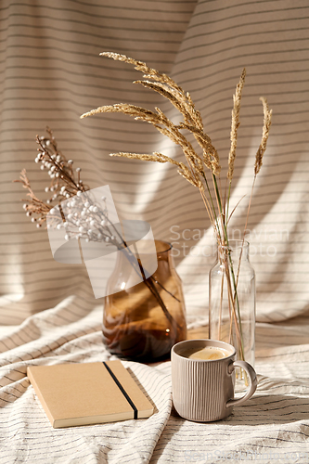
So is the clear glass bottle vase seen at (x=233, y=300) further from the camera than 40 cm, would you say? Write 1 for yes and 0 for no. 1
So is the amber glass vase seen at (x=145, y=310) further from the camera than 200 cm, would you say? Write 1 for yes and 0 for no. 0
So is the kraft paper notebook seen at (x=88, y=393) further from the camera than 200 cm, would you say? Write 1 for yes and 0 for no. 0
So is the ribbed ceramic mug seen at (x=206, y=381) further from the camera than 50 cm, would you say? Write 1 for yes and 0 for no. 1
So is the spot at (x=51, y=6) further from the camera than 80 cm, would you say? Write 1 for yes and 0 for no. 1
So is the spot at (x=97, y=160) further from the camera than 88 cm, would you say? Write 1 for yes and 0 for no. 1
